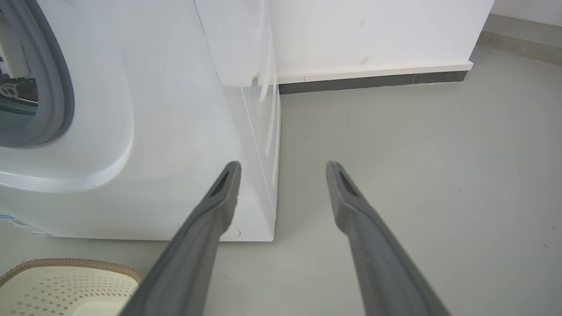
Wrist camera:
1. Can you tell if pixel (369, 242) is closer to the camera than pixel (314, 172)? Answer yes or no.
Yes
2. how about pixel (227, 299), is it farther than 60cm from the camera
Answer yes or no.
No
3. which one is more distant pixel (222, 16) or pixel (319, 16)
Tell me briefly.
Between pixel (319, 16) and pixel (222, 16), the one that lies farther from the camera is pixel (319, 16).
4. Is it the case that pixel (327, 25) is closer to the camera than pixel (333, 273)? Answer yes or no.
No
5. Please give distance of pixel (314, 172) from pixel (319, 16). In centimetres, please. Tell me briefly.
The actual distance between pixel (314, 172) and pixel (319, 16) is close to 47.1cm.
